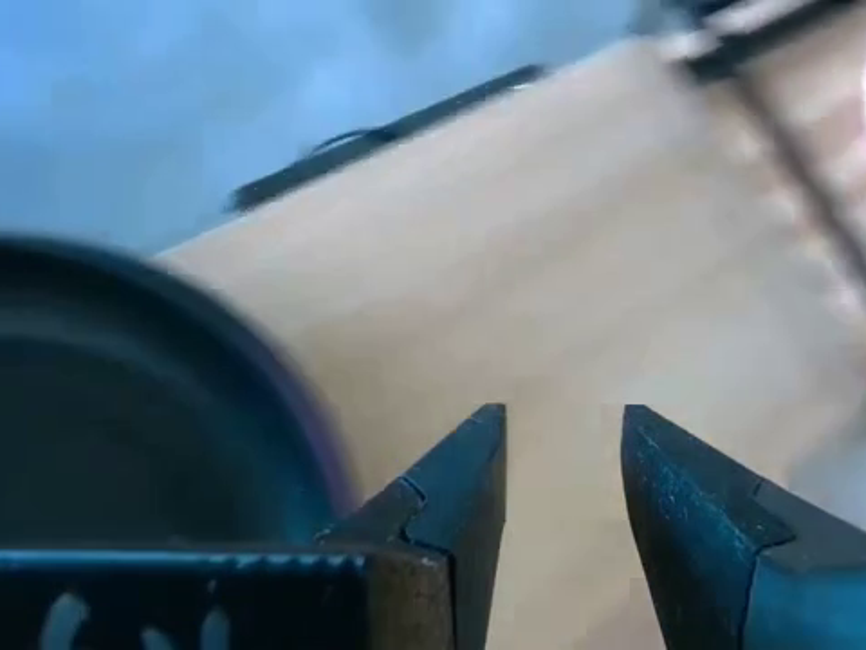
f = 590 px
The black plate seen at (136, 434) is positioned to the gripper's left.
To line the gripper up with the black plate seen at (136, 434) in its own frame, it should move 12.1 cm to the left and 3.0 cm down.
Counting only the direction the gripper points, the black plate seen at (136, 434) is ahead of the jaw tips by 5.1 cm.
